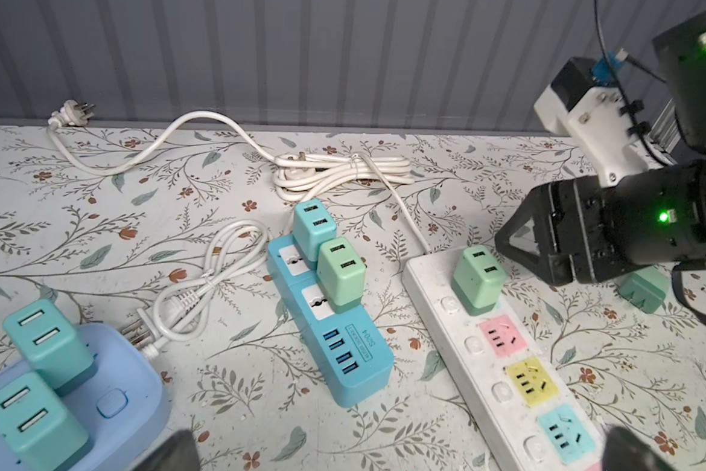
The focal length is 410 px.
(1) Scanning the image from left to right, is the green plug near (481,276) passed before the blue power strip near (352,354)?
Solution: no
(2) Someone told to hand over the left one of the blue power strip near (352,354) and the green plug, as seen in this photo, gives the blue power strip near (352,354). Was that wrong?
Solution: no
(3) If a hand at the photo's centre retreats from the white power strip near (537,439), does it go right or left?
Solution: left
